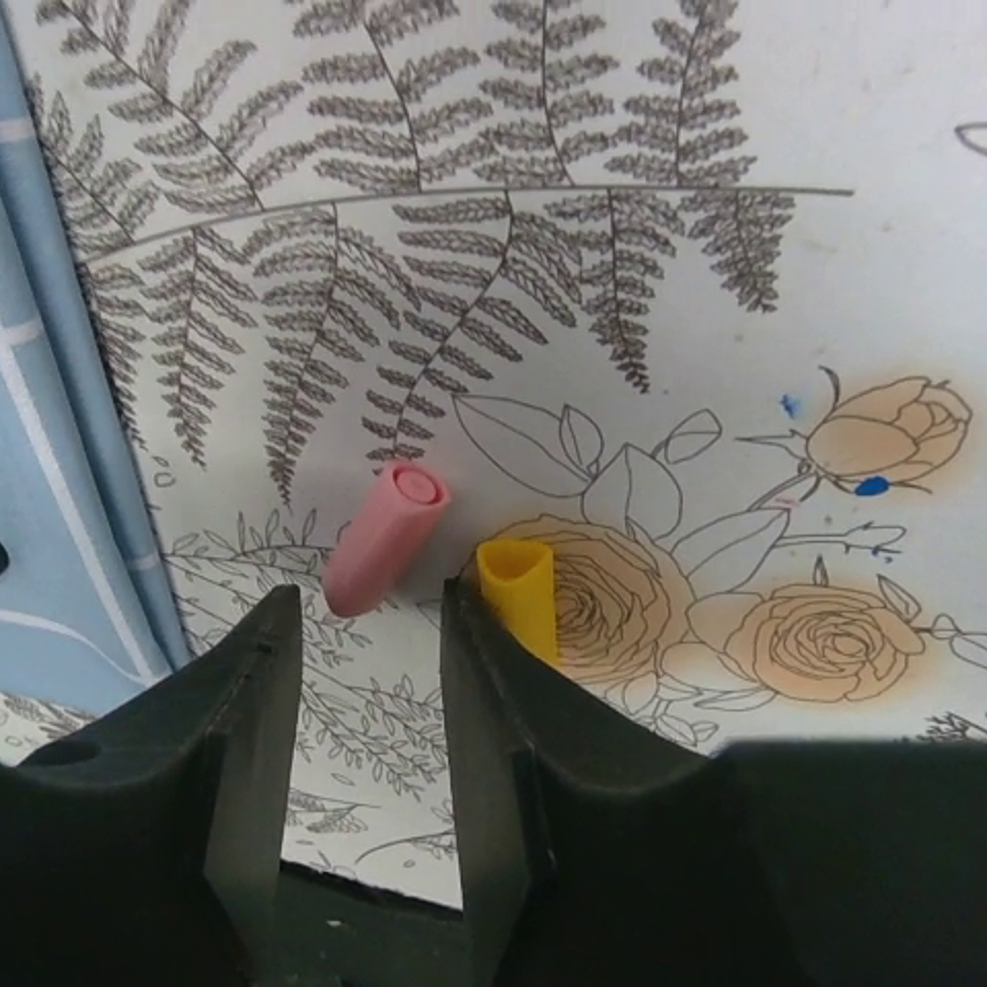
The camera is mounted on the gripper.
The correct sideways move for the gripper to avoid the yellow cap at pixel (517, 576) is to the left.
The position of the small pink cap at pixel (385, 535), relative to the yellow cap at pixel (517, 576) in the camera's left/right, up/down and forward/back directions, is 2.2 cm left, 0.7 cm up and 0.2 cm forward.
